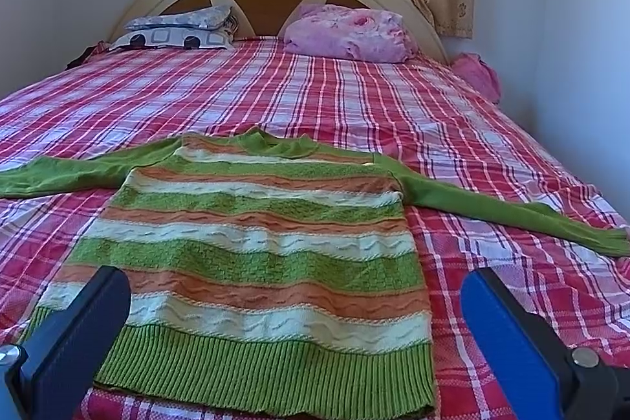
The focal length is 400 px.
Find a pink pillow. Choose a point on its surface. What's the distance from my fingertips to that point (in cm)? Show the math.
Where the fingertips would meet: at (296, 264), depth ≈ 12.9 cm
Pink pillow: at (323, 29), depth ≈ 171.6 cm
Ahead = object depth - fingertip depth = 171.6 - 12.9 = 158.7 cm
Right of the fingertips ≈ 13.7 cm
Down from the fingertips ≈ -59.4 cm
Distance = √(ahead² + right² + down²) = √(158.7² + 13.7² + (-59.4)²) = 170.0 cm
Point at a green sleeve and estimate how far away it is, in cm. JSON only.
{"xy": [47, 175], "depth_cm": 54.1}
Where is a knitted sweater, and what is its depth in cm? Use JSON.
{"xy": [270, 263], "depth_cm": 40.1}
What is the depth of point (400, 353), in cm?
28.9
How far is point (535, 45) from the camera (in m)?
2.04
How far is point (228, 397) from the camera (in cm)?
24.8
